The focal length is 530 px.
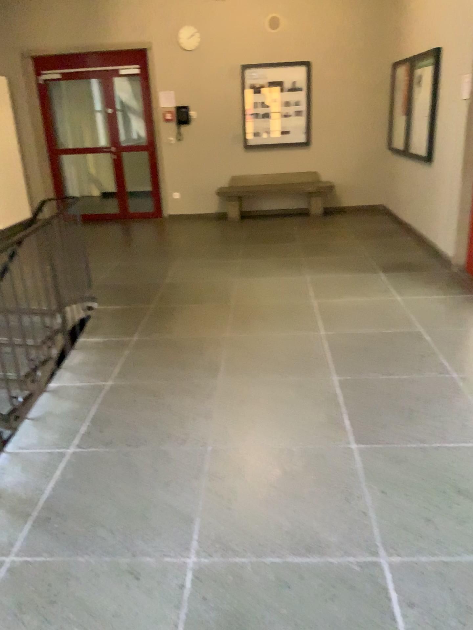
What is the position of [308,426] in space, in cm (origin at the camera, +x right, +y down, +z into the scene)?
(37, 60, 267)

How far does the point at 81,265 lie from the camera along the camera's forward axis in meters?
4.07

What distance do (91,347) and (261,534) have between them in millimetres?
2129

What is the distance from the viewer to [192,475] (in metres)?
2.37

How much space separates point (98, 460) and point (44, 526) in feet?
1.45

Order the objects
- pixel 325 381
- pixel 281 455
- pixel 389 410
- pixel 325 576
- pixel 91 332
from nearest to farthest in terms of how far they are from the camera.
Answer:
pixel 325 576, pixel 281 455, pixel 389 410, pixel 325 381, pixel 91 332

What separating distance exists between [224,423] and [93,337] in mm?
1552

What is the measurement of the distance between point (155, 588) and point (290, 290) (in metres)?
3.11

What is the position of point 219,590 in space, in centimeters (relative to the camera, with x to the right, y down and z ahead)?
(-5, 95, 178)

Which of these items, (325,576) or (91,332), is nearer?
(325,576)

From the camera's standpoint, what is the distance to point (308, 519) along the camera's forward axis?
2.07 metres

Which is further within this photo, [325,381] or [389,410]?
[325,381]

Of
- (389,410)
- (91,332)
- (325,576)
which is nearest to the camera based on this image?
(325,576)

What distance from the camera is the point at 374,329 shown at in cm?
371

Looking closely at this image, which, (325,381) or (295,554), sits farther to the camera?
(325,381)

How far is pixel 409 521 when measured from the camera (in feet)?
6.63

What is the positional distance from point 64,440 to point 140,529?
2.64ft

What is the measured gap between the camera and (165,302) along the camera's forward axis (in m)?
4.46

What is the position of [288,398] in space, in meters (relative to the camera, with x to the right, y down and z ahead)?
(0.29, 0.50, 2.93)

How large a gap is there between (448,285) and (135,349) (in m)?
2.70

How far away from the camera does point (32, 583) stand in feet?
6.05

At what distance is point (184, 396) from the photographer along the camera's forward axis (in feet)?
9.92

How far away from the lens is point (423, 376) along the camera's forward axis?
3080mm
